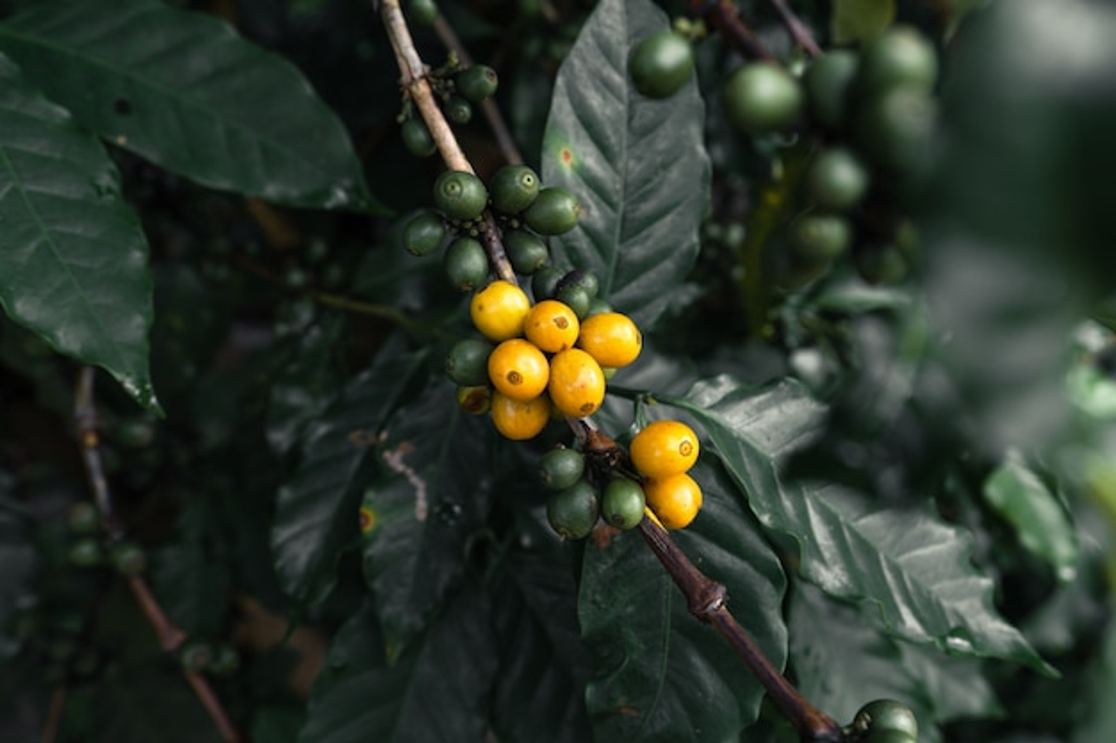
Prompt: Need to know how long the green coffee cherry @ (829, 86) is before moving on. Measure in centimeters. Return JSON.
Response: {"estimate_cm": 1.4}

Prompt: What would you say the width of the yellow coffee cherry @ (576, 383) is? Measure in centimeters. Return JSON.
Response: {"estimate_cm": 1.3}

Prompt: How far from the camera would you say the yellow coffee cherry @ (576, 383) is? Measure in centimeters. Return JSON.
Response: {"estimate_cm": 29.8}

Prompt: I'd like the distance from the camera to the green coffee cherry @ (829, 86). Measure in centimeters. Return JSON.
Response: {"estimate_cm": 23.0}

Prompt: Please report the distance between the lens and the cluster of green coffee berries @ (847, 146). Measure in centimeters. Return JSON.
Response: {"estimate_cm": 22.8}

